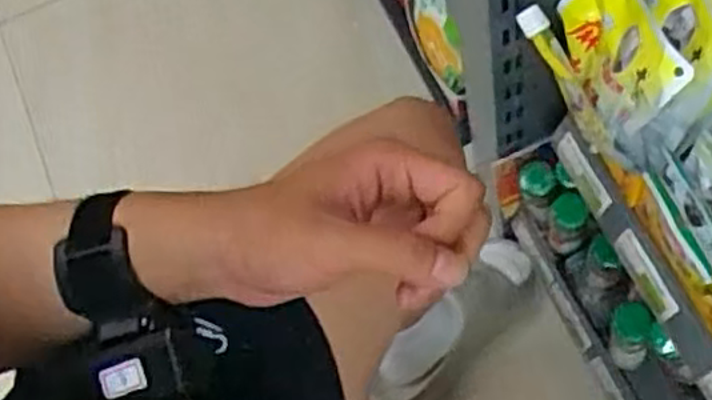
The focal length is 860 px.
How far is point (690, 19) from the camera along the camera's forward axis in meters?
0.613

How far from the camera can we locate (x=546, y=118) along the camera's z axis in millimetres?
855

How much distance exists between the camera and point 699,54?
0.610 metres

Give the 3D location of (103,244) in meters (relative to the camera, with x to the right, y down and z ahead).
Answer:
(-0.115, 0.020, 0.421)

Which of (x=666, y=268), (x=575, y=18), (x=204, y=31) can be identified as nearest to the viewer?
(x=575, y=18)

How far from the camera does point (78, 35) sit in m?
1.611

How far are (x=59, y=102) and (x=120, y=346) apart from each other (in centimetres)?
133.6

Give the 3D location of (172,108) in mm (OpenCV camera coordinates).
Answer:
(-340, -175, 1668)

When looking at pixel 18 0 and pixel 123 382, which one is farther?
pixel 18 0

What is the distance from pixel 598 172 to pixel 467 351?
1.443ft

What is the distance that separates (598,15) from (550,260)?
42.0cm

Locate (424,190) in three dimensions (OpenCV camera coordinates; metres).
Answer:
(0.032, -0.005, 0.390)

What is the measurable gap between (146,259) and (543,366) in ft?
2.749

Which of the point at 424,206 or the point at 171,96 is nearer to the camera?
the point at 424,206

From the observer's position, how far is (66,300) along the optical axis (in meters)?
0.435

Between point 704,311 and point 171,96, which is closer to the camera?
point 704,311

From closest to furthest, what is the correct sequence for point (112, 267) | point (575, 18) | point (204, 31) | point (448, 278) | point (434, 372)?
point (448, 278) → point (112, 267) → point (575, 18) → point (434, 372) → point (204, 31)

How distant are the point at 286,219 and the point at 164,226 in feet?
0.218

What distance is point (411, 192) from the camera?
39.2cm

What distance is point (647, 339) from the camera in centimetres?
85.3

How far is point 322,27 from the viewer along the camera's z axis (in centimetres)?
150.6

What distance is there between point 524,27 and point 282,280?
0.368 metres

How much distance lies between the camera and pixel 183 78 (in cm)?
163.2
